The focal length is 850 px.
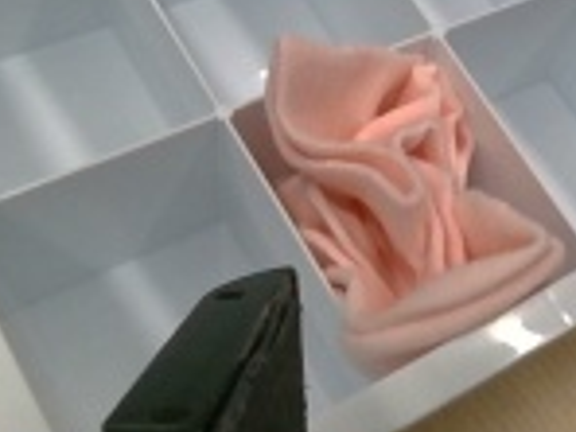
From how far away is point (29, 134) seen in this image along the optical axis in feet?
0.842

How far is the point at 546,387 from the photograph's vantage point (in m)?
0.233

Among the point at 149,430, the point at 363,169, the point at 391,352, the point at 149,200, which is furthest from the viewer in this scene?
the point at 149,200

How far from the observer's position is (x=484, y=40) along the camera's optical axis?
9.14 inches

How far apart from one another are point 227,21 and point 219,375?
0.214 m

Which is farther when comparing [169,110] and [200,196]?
[169,110]

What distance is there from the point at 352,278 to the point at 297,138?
3.4 cm

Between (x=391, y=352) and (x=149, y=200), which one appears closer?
(x=391, y=352)

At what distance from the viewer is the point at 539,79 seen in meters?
0.272

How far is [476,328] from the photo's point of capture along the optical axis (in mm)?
155

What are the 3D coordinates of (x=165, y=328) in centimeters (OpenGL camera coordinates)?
(-3.1, -3.0, -23.4)

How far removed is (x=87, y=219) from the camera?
214mm

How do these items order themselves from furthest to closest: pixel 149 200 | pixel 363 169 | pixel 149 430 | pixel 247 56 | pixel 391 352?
pixel 247 56
pixel 149 200
pixel 363 169
pixel 391 352
pixel 149 430

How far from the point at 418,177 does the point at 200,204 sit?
7.1cm

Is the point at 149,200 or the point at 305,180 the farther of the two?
the point at 149,200

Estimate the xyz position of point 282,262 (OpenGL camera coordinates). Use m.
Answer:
(0.000, -0.011, -0.206)

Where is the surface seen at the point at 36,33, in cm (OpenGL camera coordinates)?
(-6.9, 5.2, -26.3)

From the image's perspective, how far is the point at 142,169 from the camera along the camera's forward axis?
0.671 ft

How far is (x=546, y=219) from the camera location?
20.2cm

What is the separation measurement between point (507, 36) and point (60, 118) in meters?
0.129

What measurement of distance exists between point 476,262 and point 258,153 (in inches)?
2.85

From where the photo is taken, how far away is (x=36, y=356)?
22.9 cm
